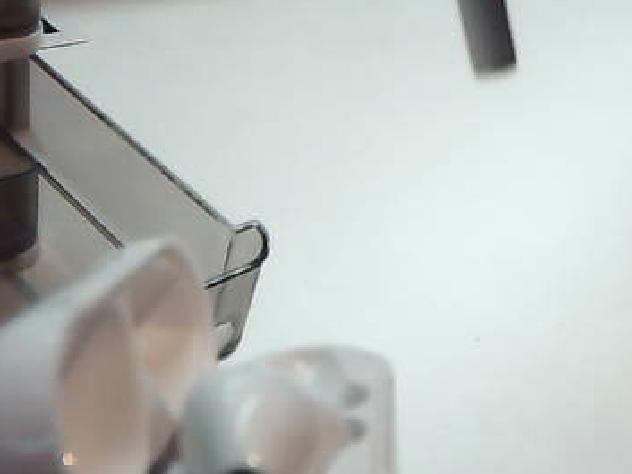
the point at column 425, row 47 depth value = 64 centimeters
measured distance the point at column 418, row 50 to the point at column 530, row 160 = 15 centimeters
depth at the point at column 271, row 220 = 42 centimeters
